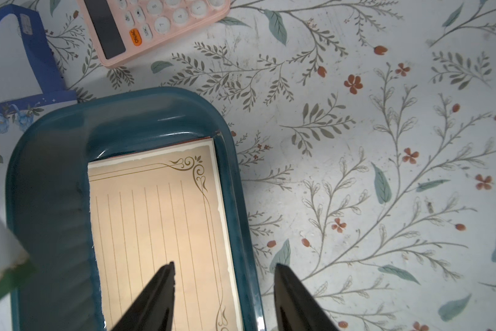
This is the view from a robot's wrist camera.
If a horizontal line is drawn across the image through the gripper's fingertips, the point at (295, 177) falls above it.
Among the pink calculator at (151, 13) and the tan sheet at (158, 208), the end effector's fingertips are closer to the tan sheet.
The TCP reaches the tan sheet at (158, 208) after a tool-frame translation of 66 mm left, 39 mm down and 93 mm forward.
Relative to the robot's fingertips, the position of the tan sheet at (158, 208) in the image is higher.
